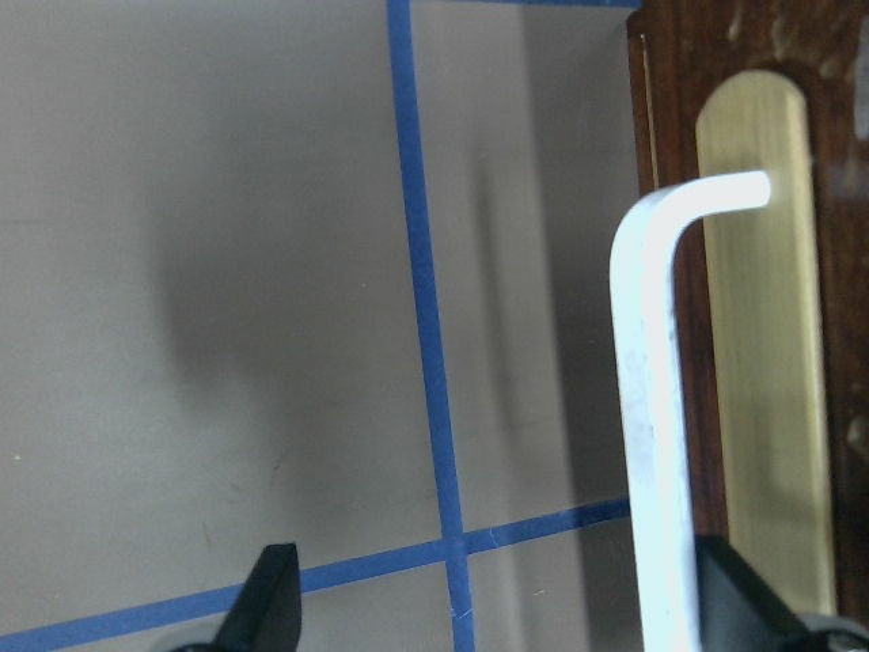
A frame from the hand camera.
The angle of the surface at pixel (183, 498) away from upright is 90 deg.
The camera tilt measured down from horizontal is 73 deg.
